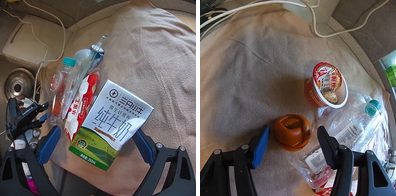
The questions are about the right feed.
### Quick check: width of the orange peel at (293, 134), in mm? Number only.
44

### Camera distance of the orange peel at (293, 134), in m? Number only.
0.110

